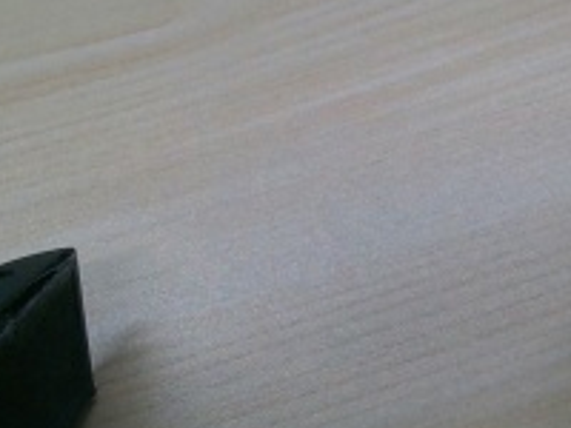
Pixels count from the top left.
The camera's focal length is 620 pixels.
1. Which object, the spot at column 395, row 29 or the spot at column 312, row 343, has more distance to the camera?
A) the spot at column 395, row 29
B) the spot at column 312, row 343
A
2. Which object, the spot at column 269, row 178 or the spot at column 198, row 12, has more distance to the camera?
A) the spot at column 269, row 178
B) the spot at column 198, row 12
B
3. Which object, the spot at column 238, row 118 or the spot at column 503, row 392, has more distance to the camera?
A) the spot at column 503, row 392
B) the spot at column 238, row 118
B
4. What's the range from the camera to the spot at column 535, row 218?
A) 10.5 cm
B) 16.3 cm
A
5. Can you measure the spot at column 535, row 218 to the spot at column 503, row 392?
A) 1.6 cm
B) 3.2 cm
B
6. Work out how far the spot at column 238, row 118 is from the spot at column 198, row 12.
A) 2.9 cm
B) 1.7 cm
A
